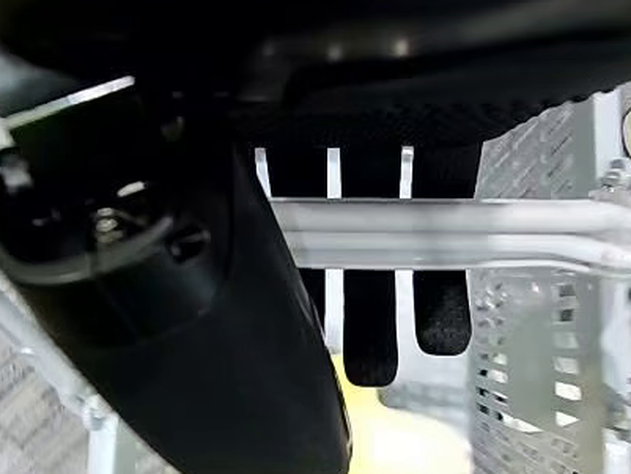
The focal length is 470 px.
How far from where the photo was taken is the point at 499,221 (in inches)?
4.64

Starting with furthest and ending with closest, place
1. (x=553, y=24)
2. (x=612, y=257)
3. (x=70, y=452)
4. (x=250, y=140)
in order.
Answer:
(x=70, y=452) > (x=612, y=257) > (x=250, y=140) > (x=553, y=24)

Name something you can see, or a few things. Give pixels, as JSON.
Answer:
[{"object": "yellow vegetable", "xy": [391, 463]}]

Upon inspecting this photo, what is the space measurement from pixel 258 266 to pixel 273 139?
22 millimetres

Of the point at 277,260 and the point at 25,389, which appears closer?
the point at 277,260

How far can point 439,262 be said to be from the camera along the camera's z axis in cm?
11.2

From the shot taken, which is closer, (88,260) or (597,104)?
(88,260)

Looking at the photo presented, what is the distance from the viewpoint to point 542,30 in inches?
2.07

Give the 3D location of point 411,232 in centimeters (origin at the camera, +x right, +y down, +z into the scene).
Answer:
(2.2, -0.1, 11.0)

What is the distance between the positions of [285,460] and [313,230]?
0.051 m

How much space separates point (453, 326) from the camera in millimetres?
136

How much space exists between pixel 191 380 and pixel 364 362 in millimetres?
83

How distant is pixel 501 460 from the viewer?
32.0 cm

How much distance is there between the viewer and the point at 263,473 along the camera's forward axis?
0.276ft

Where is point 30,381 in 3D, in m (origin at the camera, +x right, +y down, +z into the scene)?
(-0.362, 0.186, 0.602)

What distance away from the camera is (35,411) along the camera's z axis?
0.588 meters

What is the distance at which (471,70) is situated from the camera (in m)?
0.057
